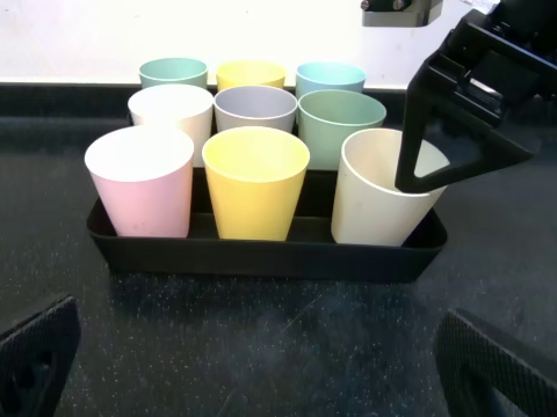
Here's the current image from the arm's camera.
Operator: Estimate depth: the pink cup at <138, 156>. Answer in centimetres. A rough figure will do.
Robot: around 28cm
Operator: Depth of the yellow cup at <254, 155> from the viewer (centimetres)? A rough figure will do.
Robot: around 30cm
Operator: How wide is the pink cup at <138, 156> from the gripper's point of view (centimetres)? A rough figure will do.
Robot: around 6cm
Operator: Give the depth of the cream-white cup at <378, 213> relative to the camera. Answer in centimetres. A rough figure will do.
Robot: around 25cm
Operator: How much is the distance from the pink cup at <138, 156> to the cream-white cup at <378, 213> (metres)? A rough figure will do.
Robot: around 0.18m
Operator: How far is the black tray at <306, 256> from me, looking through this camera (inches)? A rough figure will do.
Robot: around 10in
